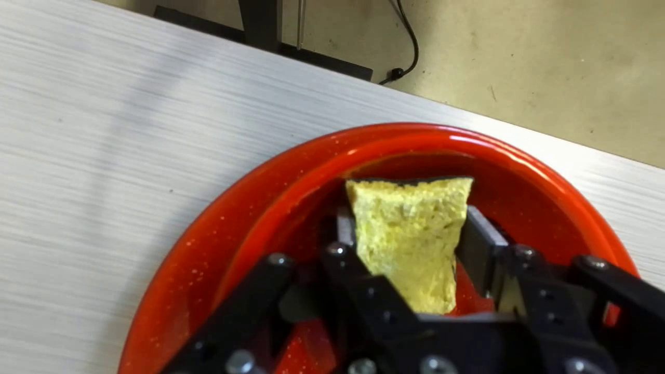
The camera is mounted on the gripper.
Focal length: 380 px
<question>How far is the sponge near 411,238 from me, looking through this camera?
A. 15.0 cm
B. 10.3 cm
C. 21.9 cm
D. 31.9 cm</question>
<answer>A</answer>
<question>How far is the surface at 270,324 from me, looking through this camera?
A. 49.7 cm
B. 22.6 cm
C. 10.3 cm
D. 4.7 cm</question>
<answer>C</answer>
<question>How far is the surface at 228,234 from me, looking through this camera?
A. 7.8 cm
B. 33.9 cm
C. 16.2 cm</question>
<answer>C</answer>
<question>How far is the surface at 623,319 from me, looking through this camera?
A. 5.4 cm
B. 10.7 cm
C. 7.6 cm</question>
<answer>B</answer>
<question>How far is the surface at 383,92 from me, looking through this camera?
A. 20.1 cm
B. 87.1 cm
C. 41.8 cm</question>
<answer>A</answer>
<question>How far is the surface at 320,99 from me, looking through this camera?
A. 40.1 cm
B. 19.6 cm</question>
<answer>B</answer>
